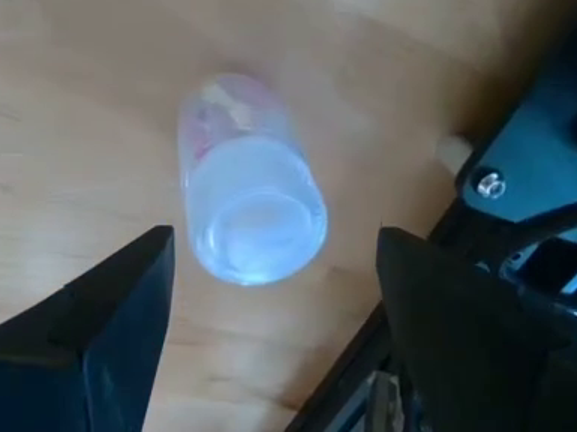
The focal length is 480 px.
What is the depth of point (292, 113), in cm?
16.5
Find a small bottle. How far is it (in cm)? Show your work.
Pixel: (246, 182)
Edge pixels: (184, 205), (305, 155)
Size in the image = sqrt((305 - 184)^2 + (205 - 155)^2) = 131 px
Real size: about 3.2 cm
Distance from the camera = focal length * real size / size in the image = 480 * 3.2 / 131 = 11.7 cm
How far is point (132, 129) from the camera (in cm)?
16.1
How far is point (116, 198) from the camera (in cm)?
17.4
